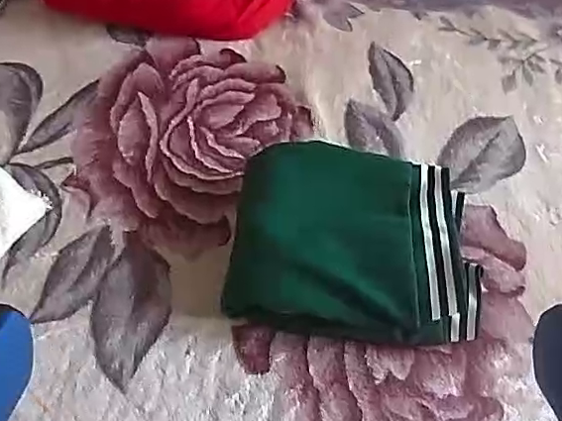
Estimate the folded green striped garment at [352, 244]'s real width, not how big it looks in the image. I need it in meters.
0.335 m.
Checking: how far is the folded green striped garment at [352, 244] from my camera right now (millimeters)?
788 mm.
